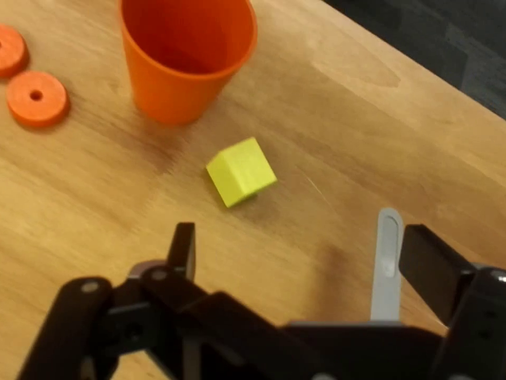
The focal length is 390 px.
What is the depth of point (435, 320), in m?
0.307
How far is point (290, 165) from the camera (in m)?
0.305
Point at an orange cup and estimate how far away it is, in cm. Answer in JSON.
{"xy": [190, 37], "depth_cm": 27.4}
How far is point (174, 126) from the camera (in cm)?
28.6
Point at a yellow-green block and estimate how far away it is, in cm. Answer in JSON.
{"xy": [239, 168], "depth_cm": 26.0}
